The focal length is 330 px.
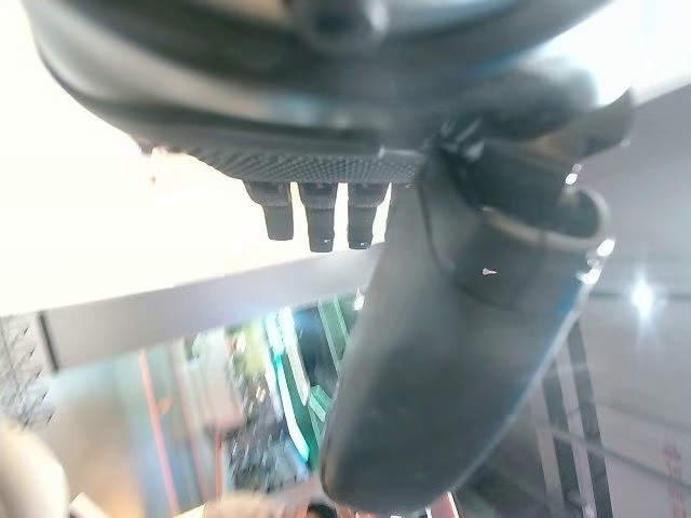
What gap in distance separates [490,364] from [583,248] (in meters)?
0.027

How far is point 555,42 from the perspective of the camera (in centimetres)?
4.2

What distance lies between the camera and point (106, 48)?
0.043m

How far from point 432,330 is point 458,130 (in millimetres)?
36

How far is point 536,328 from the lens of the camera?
0.199 feet

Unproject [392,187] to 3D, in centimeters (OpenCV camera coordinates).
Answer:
(0.8, -2.1, 8.0)

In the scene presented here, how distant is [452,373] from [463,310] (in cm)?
1.5

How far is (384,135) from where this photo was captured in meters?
0.055

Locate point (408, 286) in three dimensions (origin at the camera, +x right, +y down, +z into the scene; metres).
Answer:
(0.010, 0.003, 0.065)

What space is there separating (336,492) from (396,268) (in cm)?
7.1

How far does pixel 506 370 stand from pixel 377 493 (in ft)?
0.176

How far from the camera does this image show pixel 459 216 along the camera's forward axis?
0.185 feet

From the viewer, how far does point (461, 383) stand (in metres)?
0.068

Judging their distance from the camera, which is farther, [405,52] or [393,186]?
[393,186]

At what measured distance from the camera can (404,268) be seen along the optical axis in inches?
2.57

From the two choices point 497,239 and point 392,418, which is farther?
point 392,418

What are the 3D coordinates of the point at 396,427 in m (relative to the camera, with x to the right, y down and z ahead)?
(0.009, 0.036, 0.077)

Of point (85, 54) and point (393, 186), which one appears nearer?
point (85, 54)

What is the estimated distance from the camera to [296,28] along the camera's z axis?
0.132 feet

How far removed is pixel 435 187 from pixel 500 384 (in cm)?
4.2

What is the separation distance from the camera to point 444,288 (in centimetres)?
6.1
